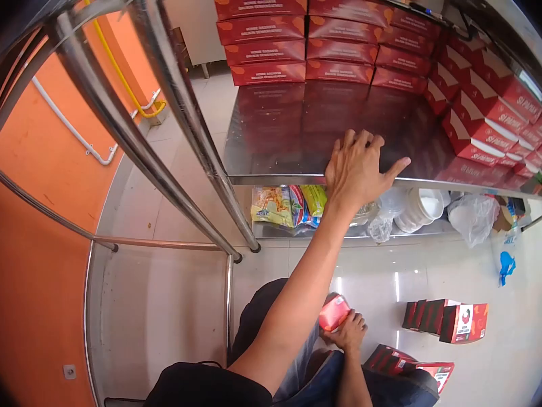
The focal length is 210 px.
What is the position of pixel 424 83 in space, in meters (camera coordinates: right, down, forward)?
(0.429, -0.344, 0.397)

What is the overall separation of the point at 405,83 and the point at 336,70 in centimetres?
20.4

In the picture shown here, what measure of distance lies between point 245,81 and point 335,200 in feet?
1.181

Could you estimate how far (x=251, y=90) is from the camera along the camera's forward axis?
0.467 metres

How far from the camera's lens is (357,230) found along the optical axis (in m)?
0.673

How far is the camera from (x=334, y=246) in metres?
0.279

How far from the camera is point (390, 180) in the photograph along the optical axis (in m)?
0.283

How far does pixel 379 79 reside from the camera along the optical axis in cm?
42.1

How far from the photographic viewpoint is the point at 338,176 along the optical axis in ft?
0.998

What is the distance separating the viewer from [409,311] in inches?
23.26

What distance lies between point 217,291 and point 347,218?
622 millimetres

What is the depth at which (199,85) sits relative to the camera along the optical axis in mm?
1302

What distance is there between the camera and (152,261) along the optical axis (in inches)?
30.07

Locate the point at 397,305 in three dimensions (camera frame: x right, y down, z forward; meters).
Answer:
(0.511, 0.411, 0.662)

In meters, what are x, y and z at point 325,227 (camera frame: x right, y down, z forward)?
(0.078, 0.034, 0.290)
